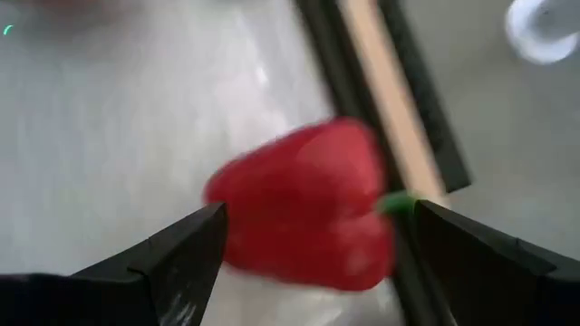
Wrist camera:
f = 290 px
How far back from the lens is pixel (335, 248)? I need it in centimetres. 9.7 cm
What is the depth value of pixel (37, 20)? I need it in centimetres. 15.9 cm
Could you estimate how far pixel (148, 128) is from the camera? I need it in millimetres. 158 mm
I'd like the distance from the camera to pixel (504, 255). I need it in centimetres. 6.6 cm
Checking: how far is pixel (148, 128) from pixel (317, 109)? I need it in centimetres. 9.3 cm
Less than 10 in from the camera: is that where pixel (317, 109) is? yes
